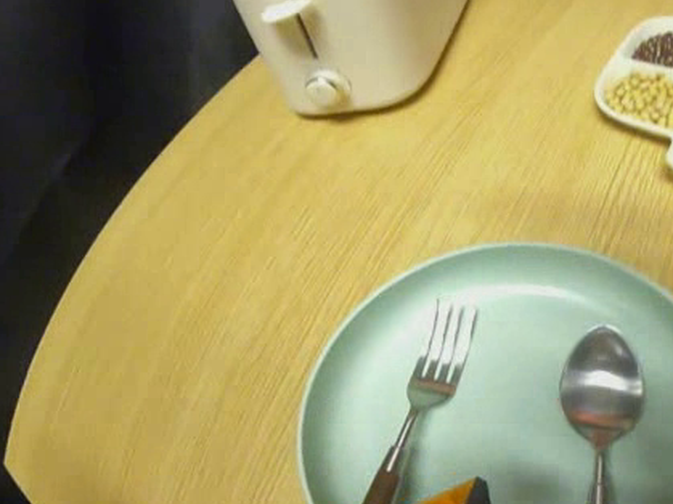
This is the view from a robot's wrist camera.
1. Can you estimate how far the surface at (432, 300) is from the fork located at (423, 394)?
about 5.8 cm
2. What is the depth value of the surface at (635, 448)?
about 20.1 cm
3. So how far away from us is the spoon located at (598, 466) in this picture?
about 20.4 cm
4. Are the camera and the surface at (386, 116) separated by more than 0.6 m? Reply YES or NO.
NO
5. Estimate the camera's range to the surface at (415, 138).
about 39.3 cm
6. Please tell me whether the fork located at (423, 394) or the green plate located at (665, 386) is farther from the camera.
the fork
